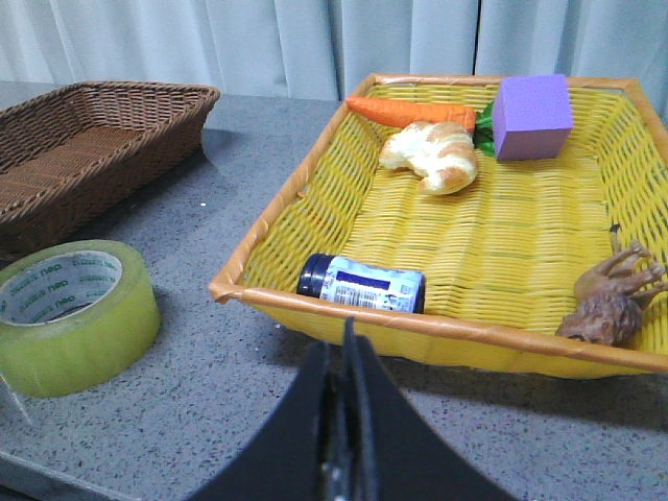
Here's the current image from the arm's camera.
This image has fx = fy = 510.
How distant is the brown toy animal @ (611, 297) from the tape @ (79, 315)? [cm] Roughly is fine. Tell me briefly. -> ~32cm
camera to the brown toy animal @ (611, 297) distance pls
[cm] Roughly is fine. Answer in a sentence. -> I'd estimate 31cm.
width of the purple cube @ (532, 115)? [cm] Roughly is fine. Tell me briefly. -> Just about 8cm.
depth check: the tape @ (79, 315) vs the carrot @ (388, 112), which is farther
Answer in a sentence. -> I think the carrot.
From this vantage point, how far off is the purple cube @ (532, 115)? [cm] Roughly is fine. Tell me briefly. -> Roughly 48cm.
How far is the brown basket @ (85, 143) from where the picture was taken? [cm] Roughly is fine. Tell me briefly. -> Approximately 66cm.
